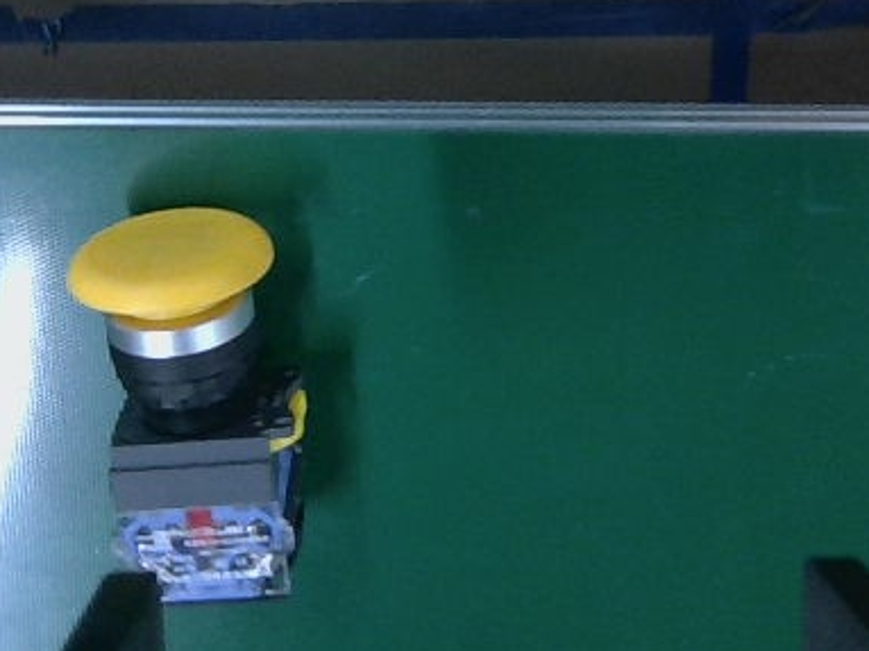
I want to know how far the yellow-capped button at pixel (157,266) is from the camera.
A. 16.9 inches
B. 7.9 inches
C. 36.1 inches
B
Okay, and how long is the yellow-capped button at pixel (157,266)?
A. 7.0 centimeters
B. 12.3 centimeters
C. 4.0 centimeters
C
